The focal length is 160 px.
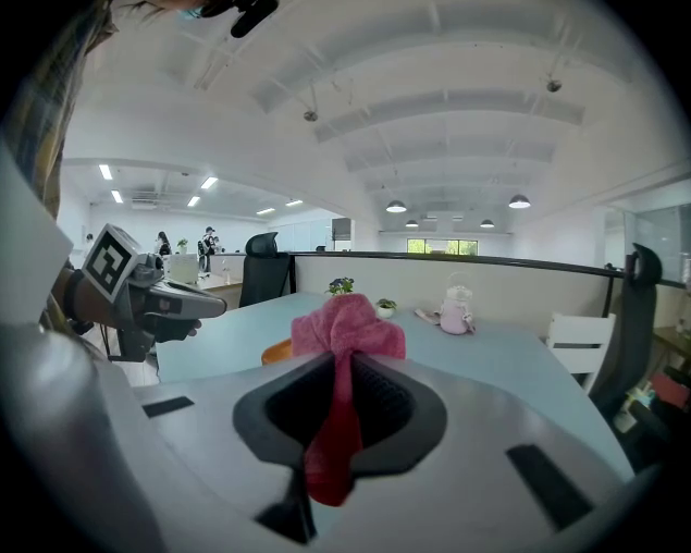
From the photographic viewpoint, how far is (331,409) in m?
0.10

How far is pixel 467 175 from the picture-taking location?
3.38m

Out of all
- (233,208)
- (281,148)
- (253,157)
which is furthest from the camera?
(233,208)

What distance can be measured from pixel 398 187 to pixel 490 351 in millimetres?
5257

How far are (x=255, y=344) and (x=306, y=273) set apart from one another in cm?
63.7

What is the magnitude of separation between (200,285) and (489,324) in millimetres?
1881

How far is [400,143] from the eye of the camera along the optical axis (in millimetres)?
2984

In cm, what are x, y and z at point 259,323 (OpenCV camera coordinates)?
(-32.0, 17.8, 55.8)

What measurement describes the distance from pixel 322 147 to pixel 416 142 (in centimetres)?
216.7

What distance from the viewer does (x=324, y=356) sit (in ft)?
0.32

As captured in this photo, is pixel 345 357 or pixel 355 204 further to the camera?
pixel 355 204

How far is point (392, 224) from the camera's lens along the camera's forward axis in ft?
19.16

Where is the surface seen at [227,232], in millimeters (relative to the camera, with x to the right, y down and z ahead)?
(-3853, -1424, 4578)

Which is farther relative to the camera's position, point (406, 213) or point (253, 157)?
point (406, 213)

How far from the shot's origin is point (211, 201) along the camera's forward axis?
12.908ft

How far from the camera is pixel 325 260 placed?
3.071 feet

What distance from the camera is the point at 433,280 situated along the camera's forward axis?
66.2cm

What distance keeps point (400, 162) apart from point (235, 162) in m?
3.74

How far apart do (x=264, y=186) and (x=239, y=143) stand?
92.7 centimetres

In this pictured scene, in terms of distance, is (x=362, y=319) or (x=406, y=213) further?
(x=406, y=213)

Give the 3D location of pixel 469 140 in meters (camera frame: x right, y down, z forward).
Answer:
(2.607, -2.828, 2.292)

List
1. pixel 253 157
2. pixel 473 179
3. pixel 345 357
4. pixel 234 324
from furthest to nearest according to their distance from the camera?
1. pixel 473 179
2. pixel 253 157
3. pixel 234 324
4. pixel 345 357

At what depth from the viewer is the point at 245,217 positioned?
4.93 m
